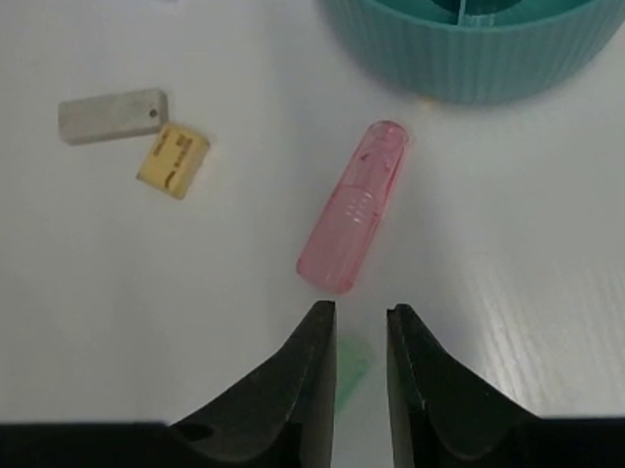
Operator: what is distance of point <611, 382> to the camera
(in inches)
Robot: 10.0 inches
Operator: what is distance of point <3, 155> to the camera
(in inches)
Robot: 13.3 inches
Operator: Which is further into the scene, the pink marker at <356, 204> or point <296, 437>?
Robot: the pink marker at <356, 204>
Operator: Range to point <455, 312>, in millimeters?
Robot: 274 millimeters
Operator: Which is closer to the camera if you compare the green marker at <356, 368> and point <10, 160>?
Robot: the green marker at <356, 368>
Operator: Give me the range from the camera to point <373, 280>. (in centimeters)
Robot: 28.4 centimeters
